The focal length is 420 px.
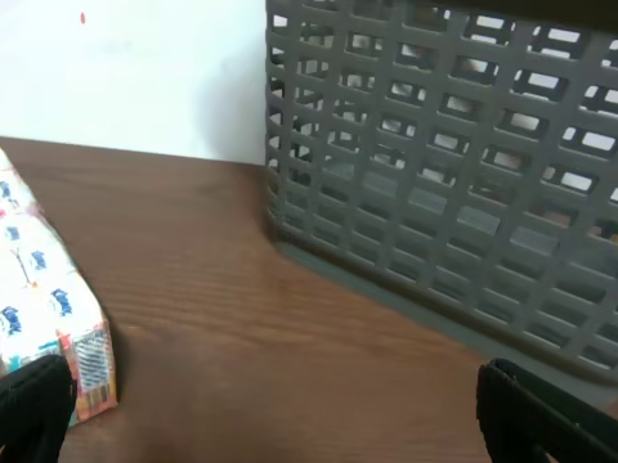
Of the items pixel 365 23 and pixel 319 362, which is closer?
pixel 365 23

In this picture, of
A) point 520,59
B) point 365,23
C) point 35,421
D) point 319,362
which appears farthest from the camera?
point 319,362

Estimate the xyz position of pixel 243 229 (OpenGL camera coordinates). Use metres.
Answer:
(-0.073, 0.002, -0.461)

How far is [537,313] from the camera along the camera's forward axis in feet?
1.047

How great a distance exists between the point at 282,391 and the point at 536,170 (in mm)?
220

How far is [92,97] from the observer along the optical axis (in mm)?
543

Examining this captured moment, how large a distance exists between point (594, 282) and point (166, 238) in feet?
1.178

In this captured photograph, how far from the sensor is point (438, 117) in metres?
0.285

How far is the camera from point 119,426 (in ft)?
0.803

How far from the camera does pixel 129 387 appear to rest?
10.58 inches

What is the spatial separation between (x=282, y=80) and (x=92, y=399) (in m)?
0.268

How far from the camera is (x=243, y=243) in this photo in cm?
43.8

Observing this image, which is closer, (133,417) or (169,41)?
(133,417)

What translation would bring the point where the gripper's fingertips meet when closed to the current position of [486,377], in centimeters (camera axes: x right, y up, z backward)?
(4.9, 0.1, -0.2)

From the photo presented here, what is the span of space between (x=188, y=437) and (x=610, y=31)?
0.319m

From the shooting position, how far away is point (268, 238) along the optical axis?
0.454 meters

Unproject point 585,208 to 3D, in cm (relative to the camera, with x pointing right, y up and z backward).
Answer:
(16.6, 1.4, -26.6)

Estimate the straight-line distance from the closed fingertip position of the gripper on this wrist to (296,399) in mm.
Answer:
210

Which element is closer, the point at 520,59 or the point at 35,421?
the point at 35,421

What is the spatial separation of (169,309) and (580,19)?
327 millimetres

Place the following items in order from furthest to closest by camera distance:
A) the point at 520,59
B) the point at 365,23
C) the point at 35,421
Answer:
the point at 365,23 → the point at 520,59 → the point at 35,421

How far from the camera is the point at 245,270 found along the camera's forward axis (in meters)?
0.400

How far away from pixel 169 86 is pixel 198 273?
11.71 inches

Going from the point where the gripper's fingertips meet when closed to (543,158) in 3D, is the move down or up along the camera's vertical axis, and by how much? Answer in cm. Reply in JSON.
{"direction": "up", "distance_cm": 7.8}

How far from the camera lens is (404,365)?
33.5 centimetres

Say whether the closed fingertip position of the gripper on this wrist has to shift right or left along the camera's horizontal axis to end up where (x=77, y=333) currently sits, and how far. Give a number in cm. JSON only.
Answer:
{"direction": "left", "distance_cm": 11.3}

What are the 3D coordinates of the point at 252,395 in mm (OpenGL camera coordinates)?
(-39, -112, -284)
